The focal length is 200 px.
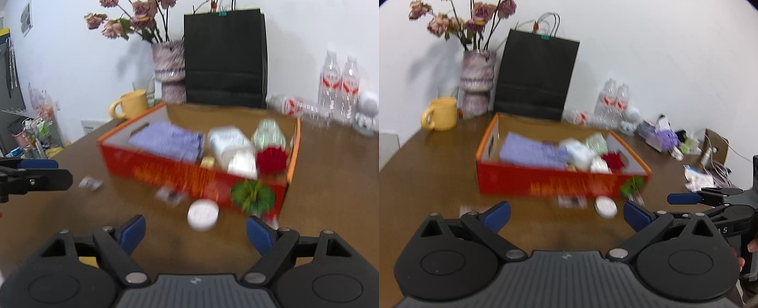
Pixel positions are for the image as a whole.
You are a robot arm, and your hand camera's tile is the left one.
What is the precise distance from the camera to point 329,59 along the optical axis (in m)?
0.452

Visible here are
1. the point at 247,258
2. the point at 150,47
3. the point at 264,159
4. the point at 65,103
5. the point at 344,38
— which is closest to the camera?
the point at 247,258

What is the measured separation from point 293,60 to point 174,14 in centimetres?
46.9

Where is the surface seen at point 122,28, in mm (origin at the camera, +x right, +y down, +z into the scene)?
(-232, -433, 570)

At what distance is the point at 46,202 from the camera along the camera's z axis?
1.059 feet

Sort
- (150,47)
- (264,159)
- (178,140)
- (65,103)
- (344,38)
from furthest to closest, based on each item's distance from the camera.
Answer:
(65,103)
(150,47)
(344,38)
(178,140)
(264,159)

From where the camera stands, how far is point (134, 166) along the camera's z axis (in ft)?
1.071

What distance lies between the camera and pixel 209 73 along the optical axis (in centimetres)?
59.9

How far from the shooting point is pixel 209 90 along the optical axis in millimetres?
623

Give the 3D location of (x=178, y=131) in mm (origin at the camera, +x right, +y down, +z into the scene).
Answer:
(-22, -46, 403)

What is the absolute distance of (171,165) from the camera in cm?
27.8

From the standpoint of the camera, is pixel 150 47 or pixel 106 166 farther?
pixel 150 47

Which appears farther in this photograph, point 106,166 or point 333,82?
point 333,82

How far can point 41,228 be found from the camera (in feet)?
0.867

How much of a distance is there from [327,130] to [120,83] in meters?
0.947

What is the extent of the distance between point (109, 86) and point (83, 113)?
414mm

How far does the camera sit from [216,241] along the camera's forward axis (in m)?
0.229

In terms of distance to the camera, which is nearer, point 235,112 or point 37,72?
point 235,112

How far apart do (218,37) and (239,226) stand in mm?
529

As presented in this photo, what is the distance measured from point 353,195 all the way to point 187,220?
0.282m

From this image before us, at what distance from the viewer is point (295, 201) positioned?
268 millimetres

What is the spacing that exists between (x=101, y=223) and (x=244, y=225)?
8.16 inches

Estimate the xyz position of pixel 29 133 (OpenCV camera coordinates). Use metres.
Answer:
(-1.479, -0.232, 1.437)
